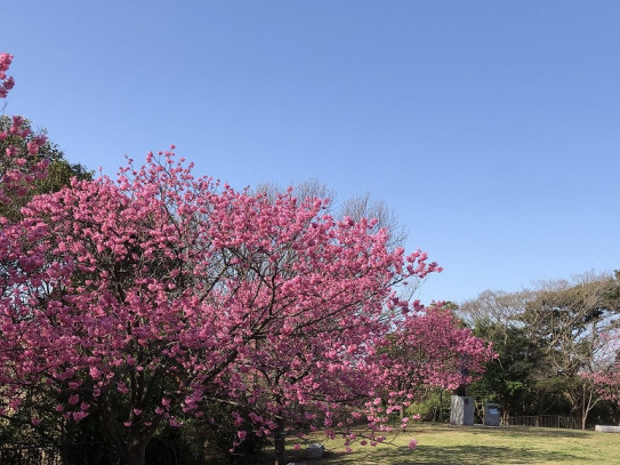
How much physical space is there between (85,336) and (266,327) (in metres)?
2.18

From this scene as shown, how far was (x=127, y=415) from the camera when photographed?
11.6 metres

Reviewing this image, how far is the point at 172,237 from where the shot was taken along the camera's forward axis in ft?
27.8

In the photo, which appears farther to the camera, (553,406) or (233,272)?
(553,406)

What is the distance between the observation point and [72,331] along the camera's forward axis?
7.10 meters

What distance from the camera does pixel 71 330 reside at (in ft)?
22.9

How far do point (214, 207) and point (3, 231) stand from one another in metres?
2.89

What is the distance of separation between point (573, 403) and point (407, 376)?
1913 centimetres

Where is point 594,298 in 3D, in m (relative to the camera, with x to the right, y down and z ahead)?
(17.87, 4.18, 37.67)

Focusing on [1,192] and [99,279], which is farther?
[99,279]

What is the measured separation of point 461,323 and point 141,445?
85.7ft

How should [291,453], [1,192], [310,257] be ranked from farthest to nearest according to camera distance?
[291,453]
[310,257]
[1,192]

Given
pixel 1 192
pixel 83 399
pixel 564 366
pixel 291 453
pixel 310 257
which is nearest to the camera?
pixel 1 192

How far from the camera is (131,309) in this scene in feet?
24.2

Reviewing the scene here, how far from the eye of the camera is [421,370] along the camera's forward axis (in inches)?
903

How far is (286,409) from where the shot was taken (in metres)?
9.82

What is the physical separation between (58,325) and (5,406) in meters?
2.83

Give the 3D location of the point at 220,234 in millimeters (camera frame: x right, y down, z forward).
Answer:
(-1114, 37, 7735)

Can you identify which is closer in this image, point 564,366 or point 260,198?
point 260,198

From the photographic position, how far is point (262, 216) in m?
7.43

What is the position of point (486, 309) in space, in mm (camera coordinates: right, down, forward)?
(11430, 4960, 38892)

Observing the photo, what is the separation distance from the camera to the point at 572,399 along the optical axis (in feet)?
114

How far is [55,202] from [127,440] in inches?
140
